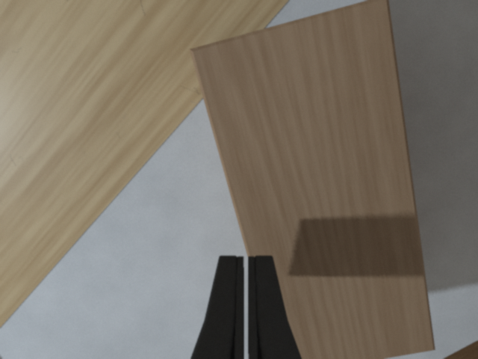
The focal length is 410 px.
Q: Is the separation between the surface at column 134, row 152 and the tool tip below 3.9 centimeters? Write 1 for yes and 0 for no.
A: 0
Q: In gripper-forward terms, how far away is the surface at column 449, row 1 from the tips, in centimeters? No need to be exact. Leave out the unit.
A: 7
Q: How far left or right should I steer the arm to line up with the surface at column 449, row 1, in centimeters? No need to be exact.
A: 8 to the right
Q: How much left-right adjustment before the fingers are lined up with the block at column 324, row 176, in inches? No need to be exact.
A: 1 to the right
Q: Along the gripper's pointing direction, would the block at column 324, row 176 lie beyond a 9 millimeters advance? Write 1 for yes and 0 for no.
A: 1
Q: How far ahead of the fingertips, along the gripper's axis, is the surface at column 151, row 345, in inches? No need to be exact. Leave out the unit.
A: 2
